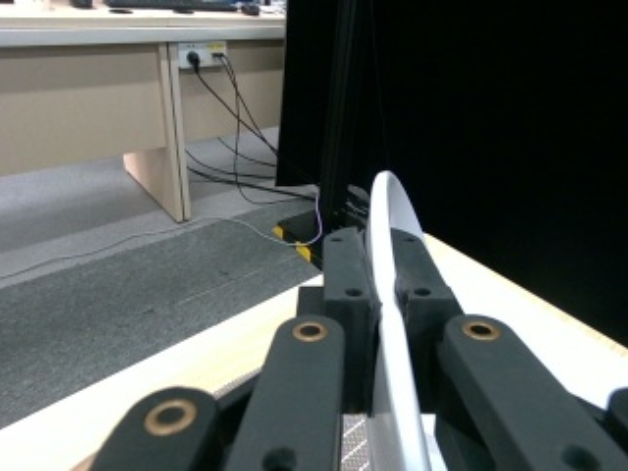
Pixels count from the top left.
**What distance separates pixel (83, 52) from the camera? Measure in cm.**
Somewhere near 123.9cm.

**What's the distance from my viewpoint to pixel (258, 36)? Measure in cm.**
Estimated at 149.7cm.

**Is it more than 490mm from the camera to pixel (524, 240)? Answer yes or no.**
Yes

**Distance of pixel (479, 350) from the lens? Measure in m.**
Its depth is about 0.065m.

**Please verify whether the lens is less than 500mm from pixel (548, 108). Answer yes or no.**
No

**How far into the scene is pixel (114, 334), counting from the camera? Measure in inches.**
That's 48.1in.

